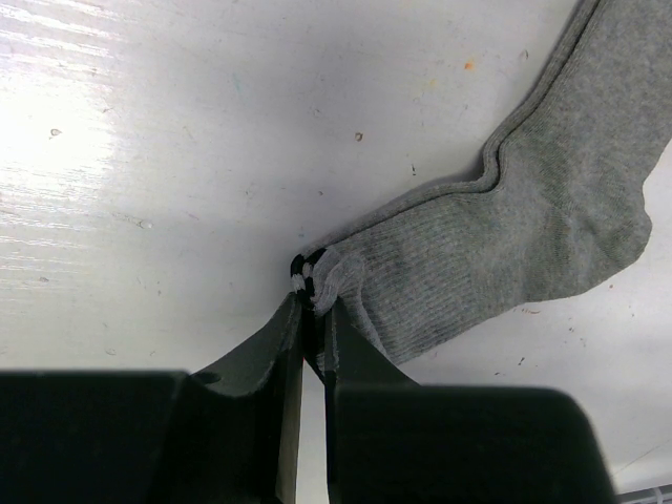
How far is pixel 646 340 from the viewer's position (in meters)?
0.264

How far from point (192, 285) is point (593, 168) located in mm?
166

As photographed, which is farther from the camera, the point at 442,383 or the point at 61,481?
the point at 442,383

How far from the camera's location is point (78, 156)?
0.378 ft

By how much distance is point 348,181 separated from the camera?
14.4 cm

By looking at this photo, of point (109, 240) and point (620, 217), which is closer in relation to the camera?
point (109, 240)

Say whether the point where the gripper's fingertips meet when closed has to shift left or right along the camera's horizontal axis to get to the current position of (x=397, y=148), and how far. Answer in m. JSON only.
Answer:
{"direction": "right", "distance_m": 0.028}

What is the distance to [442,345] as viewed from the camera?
0.674 ft

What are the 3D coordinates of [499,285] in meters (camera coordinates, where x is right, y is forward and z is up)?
(0.075, 0.186, -0.014)

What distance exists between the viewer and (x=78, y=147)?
0.114m

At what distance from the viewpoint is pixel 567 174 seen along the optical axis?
16.6 centimetres

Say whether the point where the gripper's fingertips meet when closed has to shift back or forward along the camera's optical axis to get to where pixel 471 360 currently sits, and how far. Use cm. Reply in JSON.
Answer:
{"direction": "forward", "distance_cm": 7.0}

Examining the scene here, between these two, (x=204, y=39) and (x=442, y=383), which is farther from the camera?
(x=442, y=383)

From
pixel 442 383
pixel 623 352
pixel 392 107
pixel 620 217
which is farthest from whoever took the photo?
pixel 623 352

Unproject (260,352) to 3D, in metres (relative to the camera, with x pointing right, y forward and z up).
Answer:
(-0.016, 0.090, -0.021)

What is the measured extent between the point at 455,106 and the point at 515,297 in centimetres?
9.8

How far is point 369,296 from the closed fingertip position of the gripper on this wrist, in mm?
26

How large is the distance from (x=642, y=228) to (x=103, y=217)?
0.223 metres

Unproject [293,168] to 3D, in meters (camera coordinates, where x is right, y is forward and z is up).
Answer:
(-0.014, 0.136, 0.028)

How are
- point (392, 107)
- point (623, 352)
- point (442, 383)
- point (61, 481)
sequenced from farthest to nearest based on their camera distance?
point (623, 352) → point (442, 383) → point (392, 107) → point (61, 481)

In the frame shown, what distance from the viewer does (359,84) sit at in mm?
128

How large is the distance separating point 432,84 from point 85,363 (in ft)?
0.518

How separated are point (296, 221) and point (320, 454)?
0.098 meters

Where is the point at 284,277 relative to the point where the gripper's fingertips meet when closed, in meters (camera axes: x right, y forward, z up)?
(-0.013, 0.007, 0.009)

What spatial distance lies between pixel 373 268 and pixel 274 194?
0.049 m

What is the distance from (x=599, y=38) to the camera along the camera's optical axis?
141mm

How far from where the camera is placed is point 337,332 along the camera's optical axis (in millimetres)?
104
